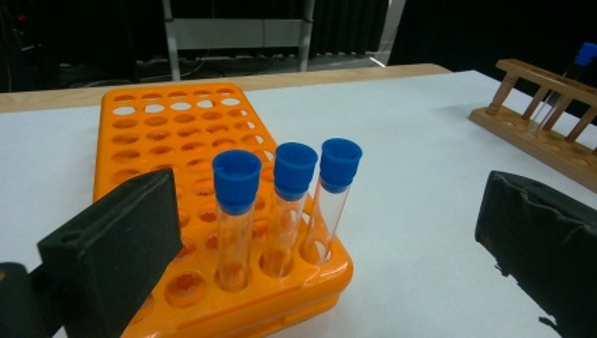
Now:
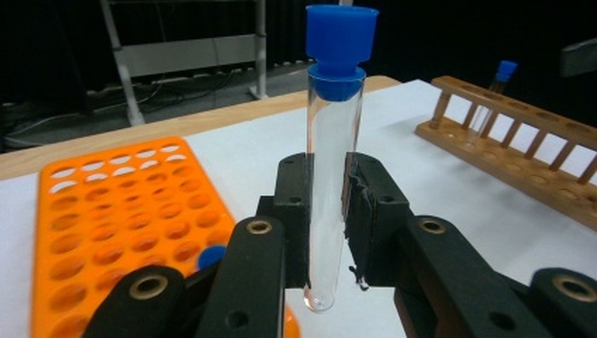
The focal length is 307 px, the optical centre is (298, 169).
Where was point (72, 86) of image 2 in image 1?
[124, 52]
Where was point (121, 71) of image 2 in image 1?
[170, 42]
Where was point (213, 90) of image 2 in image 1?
[253, 72]
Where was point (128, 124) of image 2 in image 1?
hidden
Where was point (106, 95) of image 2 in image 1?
[152, 65]
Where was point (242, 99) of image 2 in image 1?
hidden
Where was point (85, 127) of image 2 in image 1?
hidden
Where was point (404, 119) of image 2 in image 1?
[458, 104]
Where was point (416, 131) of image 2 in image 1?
[470, 116]
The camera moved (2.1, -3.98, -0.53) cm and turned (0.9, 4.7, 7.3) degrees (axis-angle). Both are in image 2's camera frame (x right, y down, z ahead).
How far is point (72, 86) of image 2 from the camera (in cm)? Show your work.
In image 1: (124, 52)
Lens distortion: small
Without the rotation = (124, 52) rotated by (-0.9, -4.7, -7.3) degrees = (76, 77)
Shift in y = 77 - 86 = -9 px, too small to triangulate
Estimated depth ≈ 136.0 cm
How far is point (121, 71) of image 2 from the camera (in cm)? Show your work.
In image 1: (170, 42)
Lens distortion: small
Without the rotation = (170, 42) rotated by (-0.9, -4.7, -7.3) degrees = (125, 62)
Shift in y = 62 - 71 = -9 px, too small to triangulate
Estimated depth ≈ 145.5 cm
